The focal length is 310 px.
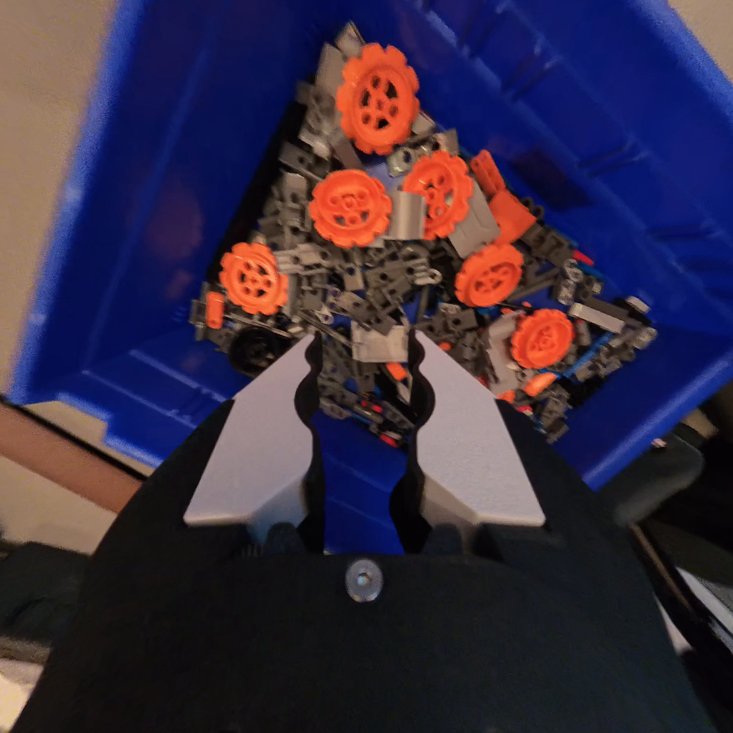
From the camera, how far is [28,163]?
173 millimetres

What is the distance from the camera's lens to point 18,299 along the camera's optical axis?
19.9cm

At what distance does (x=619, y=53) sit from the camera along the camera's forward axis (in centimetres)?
9.0

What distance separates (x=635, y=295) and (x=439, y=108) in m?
0.166

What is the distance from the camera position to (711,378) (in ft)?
0.571

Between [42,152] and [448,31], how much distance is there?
0.717 feet

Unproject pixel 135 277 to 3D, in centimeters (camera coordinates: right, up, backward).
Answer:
(-10.1, 3.9, -13.4)

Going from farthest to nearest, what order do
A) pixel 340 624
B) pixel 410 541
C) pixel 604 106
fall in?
pixel 410 541 > pixel 604 106 > pixel 340 624

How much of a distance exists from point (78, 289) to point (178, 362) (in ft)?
0.218

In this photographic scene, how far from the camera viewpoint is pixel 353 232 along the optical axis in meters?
0.150

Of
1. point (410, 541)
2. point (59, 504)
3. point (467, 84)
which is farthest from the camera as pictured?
point (59, 504)

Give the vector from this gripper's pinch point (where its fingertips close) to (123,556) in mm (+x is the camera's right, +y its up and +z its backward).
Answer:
(-44, -50, 96)

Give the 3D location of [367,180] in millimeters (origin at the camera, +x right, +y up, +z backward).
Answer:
(0, 91, -151)

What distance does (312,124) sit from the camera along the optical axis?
0.153 m

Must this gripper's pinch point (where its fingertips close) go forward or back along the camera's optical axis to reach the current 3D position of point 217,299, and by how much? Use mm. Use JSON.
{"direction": "forward", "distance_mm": 37}

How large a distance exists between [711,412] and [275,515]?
0.324 m

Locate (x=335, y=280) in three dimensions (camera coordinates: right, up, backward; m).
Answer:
(-0.020, 0.054, -0.191)

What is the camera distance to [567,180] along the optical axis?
146mm

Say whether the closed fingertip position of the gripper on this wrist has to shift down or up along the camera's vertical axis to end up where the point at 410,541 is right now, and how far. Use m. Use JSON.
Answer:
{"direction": "down", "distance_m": 0.111}

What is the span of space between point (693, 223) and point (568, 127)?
0.064 meters

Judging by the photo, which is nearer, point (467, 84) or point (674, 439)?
point (467, 84)

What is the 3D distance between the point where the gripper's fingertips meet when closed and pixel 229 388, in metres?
0.091

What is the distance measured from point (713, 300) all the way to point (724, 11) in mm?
147

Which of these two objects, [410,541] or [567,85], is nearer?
[567,85]

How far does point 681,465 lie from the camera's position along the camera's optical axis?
23.4 centimetres

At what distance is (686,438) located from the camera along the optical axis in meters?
0.223

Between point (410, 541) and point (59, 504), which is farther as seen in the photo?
point (59, 504)
